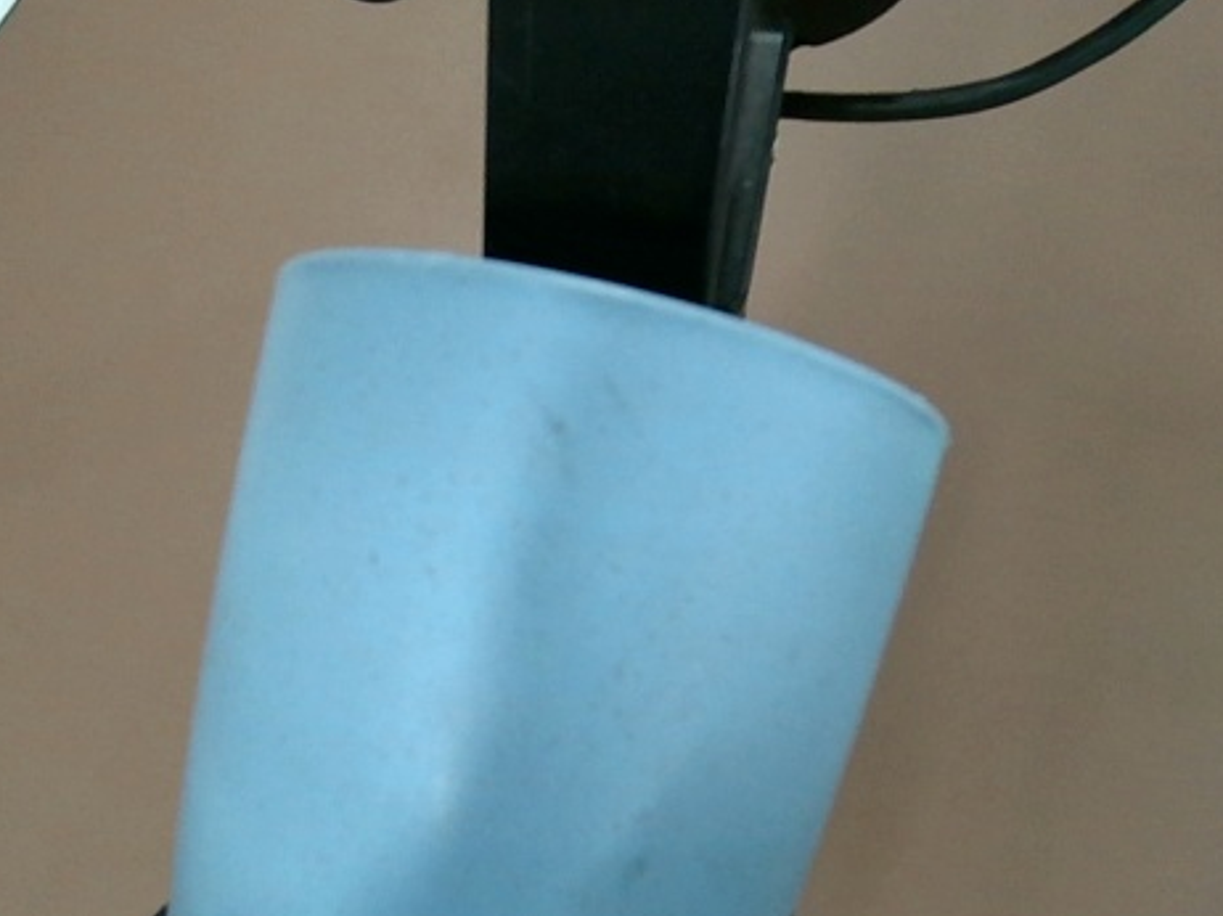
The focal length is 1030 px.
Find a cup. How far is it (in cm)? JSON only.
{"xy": [570, 538], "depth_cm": 9.9}
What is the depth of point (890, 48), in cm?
68.4
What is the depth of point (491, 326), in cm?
9.8
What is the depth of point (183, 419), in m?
0.604
